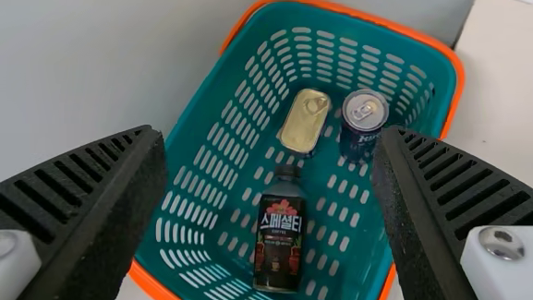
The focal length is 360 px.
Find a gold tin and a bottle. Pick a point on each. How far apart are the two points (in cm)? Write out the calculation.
Gold tin: pixel (305, 122), depth ≈ 54.7 cm
Bottle: pixel (282, 205), depth ≈ 47.8 cm
Offset in the image plane ≈ 11.1 cm
Depth offset = 54.7 - 47.8 = 6.9 cm
Total distance = √(offset in the image plane² + depth offset²) = √(11.1² + 6.9²) = 13.1 cm
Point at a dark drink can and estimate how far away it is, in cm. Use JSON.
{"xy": [364, 104], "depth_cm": 43.7}
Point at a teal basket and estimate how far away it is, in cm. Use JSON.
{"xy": [292, 46], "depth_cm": 53.7}
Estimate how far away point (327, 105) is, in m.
0.555
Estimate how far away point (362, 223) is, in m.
0.521
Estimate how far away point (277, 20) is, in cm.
48.4
